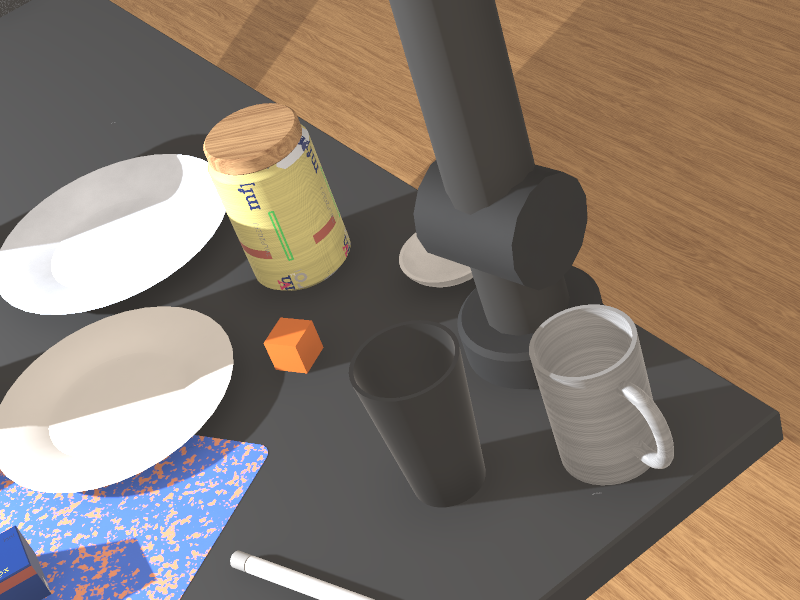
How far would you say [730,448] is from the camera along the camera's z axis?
891mm

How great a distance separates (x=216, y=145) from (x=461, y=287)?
8.63 inches

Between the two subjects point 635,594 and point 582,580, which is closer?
point 582,580

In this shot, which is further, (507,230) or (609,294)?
(609,294)

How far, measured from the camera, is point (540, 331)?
0.879m

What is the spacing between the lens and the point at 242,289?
1164mm

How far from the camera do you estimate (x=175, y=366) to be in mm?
1104

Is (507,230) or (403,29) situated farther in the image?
(507,230)

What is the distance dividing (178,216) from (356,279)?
223mm

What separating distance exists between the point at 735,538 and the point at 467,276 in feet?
3.191

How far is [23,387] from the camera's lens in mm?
1124

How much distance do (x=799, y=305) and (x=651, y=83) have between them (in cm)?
73.2

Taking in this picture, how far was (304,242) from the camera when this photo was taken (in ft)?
3.634

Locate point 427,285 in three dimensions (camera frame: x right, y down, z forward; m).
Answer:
(0.021, -0.011, 1.078)

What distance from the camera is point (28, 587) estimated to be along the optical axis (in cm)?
94.8

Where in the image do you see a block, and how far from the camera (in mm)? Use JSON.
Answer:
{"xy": [293, 345], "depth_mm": 1044}

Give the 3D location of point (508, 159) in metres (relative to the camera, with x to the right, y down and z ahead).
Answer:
(0.069, -0.089, 0.885)

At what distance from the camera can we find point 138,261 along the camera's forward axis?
4.040 ft
